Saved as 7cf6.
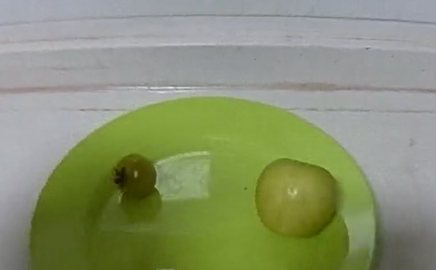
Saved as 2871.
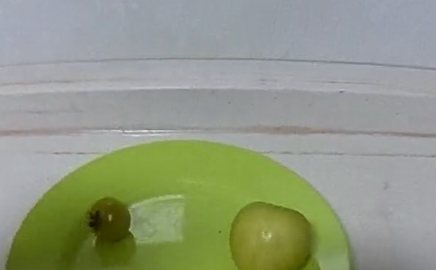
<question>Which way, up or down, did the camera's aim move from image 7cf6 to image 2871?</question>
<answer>up</answer>
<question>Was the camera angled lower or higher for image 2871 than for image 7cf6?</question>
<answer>higher</answer>
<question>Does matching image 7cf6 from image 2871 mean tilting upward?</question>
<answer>no</answer>
